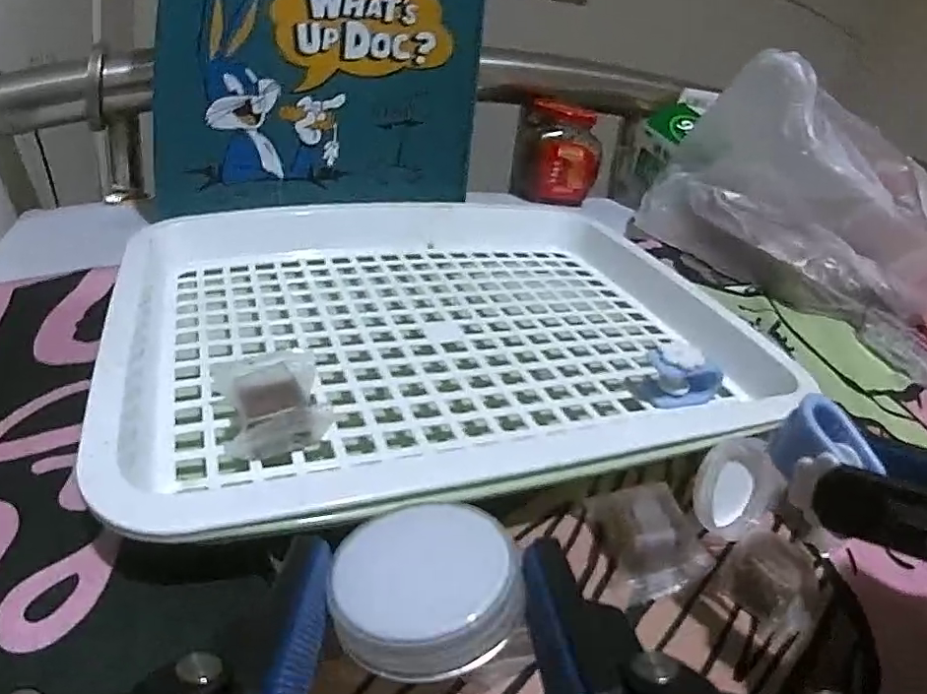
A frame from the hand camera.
The camera sees the brown cube at a depth of 0.208 metres.
The camera sees the white lid at a depth of 0.108 metres.
The camera sees the teal cartoon tote bag at a depth of 0.405 metres.
The camera sees the white slotted tray at a depth of 0.171 metres.
The white lid measures 0.036 metres across.
Straight-line distance, the teal cartoon tote bag at (327, 47) to the white slotted tray at (120, 461): 0.371 metres.
